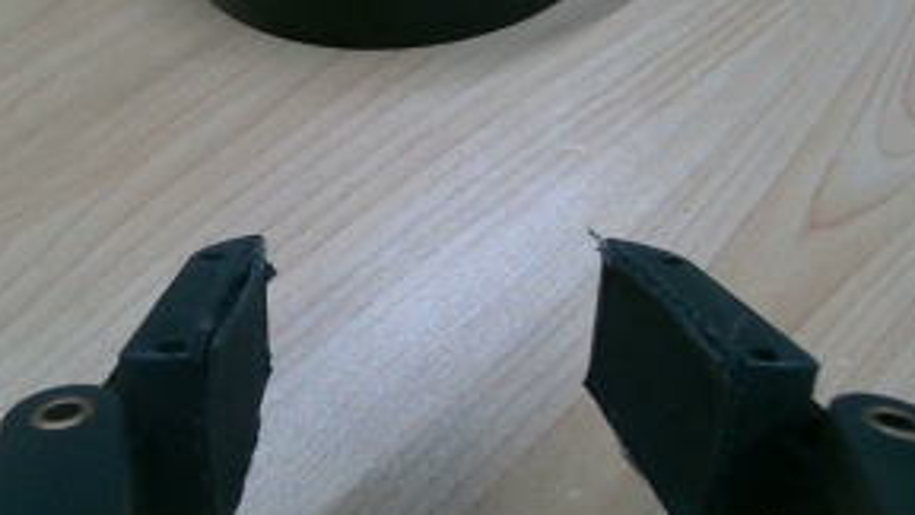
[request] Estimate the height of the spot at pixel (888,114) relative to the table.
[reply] 0.0 centimetres
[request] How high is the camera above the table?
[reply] 12.8 centimetres
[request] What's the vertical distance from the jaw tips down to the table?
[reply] 3.1 centimetres
